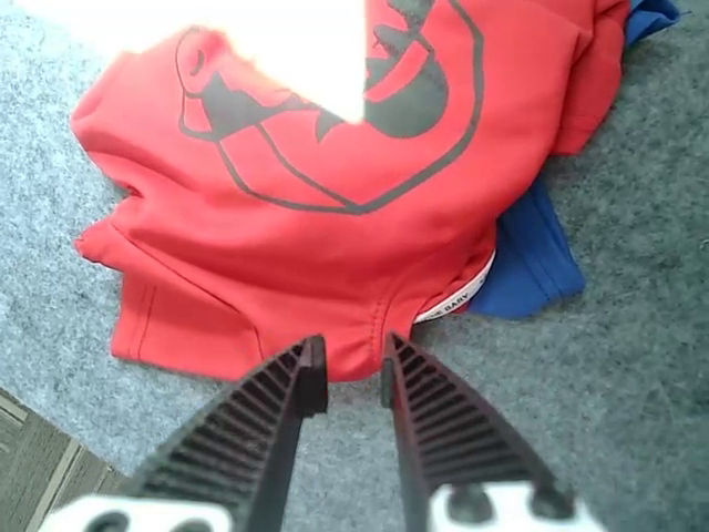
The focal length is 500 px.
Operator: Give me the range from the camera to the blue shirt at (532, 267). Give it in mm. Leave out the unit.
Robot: 234
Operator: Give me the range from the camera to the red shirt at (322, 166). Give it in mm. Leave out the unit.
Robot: 199
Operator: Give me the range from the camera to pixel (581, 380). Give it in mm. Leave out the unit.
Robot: 242
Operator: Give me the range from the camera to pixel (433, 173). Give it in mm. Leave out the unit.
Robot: 199
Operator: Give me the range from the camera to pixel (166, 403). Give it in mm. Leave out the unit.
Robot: 281
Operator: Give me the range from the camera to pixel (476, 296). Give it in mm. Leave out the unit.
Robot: 239
